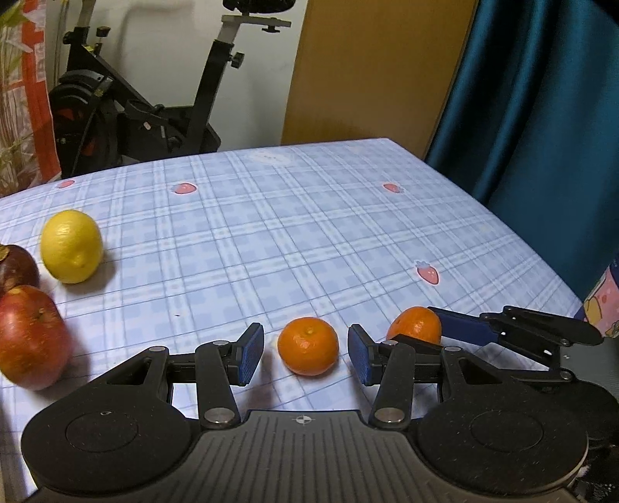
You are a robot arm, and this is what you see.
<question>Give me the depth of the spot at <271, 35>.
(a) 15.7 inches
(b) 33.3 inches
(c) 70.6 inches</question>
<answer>(b) 33.3 inches</answer>
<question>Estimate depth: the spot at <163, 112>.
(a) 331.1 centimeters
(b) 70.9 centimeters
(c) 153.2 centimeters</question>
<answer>(b) 70.9 centimeters</answer>
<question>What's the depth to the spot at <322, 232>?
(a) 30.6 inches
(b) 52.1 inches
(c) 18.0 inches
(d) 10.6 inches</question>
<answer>(d) 10.6 inches</answer>
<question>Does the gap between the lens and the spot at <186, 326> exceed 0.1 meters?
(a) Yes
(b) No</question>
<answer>(a) Yes</answer>
